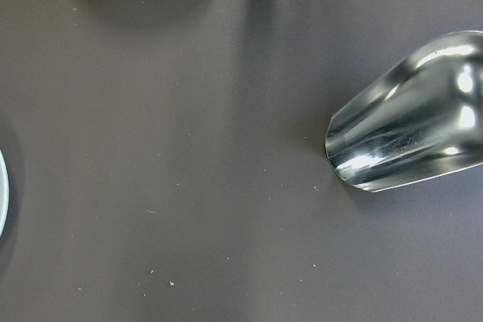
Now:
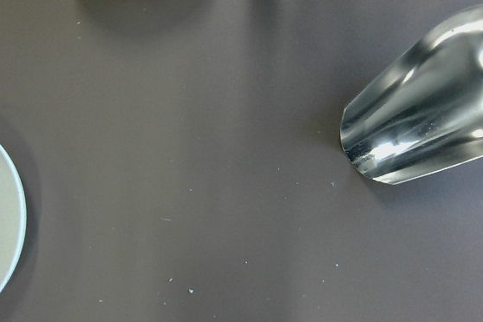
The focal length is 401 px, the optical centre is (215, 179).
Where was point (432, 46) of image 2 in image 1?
[415, 66]
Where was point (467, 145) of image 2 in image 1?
[441, 160]
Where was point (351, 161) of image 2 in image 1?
[334, 167]
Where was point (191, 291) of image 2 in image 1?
[171, 283]
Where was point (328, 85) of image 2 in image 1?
[317, 93]
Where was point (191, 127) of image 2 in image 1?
[182, 122]
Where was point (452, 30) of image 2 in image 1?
[435, 53]
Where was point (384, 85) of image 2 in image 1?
[369, 99]
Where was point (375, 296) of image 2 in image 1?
[347, 296]
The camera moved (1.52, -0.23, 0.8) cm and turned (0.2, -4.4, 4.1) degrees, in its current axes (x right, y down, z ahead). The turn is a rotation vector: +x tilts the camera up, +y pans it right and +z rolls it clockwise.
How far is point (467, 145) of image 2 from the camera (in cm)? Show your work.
Match in image 1: (441, 160)
Lens distortion: small
Without the rotation = (441, 160) rotated by (-0.2, 4.4, -4.1) degrees = (481, 143)
Shift in x = 481 - 467 = 14 px
Pixels from centre = 481 - 215 = 266 px
Depth = (focal length * move right - pixels from centre * move ahead) / shift = (401 * 1.52 - 266 * 0.8) / 14 = (609.52 - 212.8) / 14 = 396.72 / 14 = 28.3 cm
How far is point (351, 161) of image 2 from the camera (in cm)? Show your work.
Match in image 1: (334, 167)
Lens distortion: small
Without the rotation = (334, 167) rotated by (-0.2, 4.4, -4.1) degrees = (367, 158)
Shift in x = 367 - 351 = 16 px
Pixels from centre = 367 - 215 = 152 px
Depth = (focal length * move right - pixels from centre * move ahead) / shift = (401 * 1.52 - 152 * 0.8) / 16 = (609.52 - 121.6) / 16 = 487.92 / 16 = 30.5 cm
